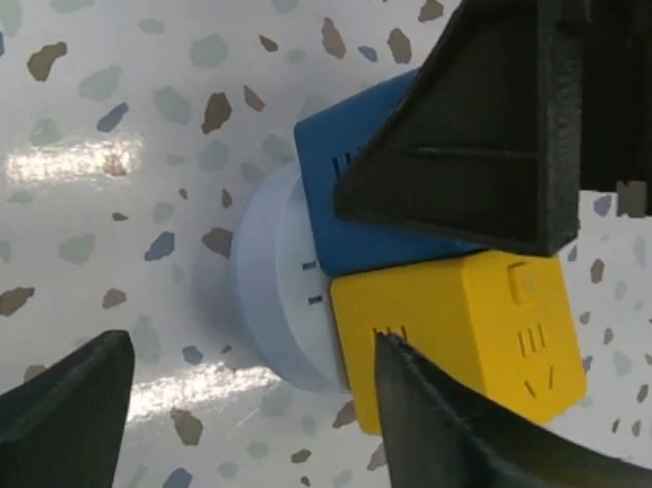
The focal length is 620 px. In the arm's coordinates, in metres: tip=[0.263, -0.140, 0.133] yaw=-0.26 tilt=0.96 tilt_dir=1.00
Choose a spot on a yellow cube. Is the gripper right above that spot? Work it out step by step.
Yellow cube: at (487, 314)
Going straight down, the gripper lands at: (144, 313)
Offset right in the picture ~ 0.076 m
Offset up in the picture ~ 0.006 m
Picture right, in the arm's axes = (cos(yaw), sin(yaw)) = (cos(-0.26), sin(-0.26)) = (0.966, -0.257)
Picture up, in the arm's axes = (-sin(yaw), cos(yaw)) = (0.257, 0.966)
Move = offset right * picture right + offset up * picture up = 0.076 * (0.966, -0.257) + 0.006 * (0.257, 0.966) = (0.075, -0.014) m
Goal = tip + move = (0.263, -0.140) + (0.075, -0.014) = (0.338, -0.154) m
Distance to move = sqrt(0.075**2 + (-0.014)**2) = 0.076 m
Lined up (within 0.02 m)? 0.076 >= 0.02, so no
